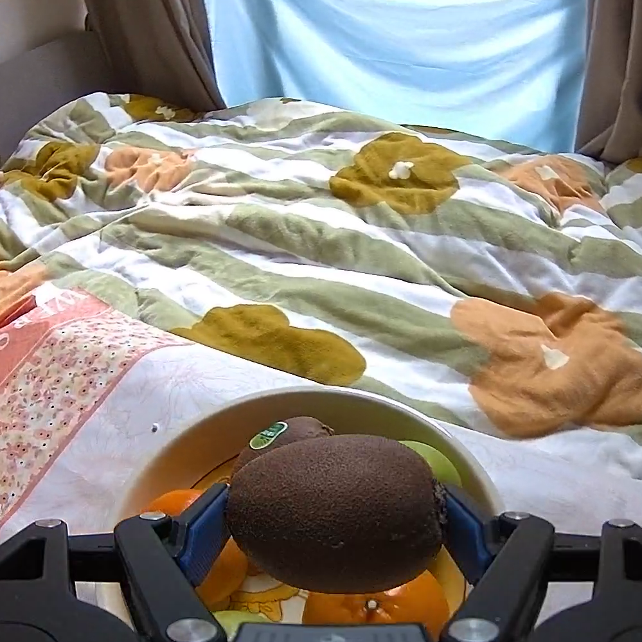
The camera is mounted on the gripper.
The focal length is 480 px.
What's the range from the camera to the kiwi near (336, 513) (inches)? 4.3 inches
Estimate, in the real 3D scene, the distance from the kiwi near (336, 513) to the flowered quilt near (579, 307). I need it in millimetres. 610 millimetres
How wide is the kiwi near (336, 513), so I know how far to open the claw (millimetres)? 56 millimetres
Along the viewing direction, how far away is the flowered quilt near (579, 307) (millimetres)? 595 millimetres
